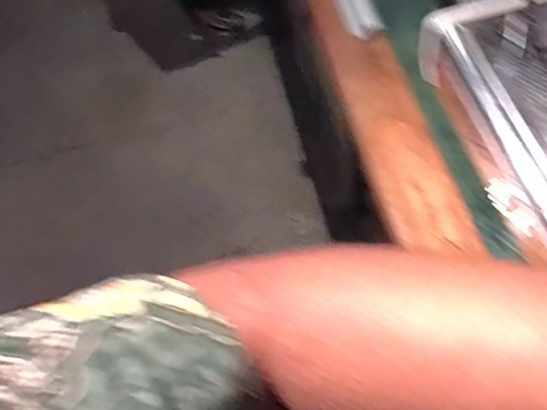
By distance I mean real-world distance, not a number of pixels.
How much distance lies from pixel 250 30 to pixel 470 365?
5.755ft

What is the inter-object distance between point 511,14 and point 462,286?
404 mm

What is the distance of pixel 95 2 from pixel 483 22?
190.0 cm

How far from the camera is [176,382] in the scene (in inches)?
8.73

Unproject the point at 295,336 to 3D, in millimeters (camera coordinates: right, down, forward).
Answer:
(11, 56, 229)

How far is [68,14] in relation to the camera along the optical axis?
2.058 m

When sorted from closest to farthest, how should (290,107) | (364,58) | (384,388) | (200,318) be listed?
(384,388), (200,318), (364,58), (290,107)

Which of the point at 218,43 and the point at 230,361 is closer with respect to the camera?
the point at 230,361

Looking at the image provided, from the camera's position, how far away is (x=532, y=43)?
474 millimetres

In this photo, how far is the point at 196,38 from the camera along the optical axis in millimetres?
1931

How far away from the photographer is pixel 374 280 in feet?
0.745

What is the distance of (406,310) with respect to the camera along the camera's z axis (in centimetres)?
21.4

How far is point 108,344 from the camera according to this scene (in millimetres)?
220

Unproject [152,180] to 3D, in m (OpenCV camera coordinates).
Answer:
(-0.395, -0.093, 1.842)

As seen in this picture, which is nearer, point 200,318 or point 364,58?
point 200,318

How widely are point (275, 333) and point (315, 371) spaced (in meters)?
0.024

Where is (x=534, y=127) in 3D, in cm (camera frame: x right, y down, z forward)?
(26.2, -7.7, 47.3)

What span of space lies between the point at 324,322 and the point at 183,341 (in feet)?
0.190

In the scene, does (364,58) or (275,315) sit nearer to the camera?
(275,315)

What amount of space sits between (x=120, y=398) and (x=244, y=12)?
178.1 centimetres

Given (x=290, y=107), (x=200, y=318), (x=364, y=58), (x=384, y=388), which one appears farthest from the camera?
(x=290, y=107)

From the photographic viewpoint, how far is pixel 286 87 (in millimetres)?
1755

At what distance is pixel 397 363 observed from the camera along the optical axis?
21.3cm
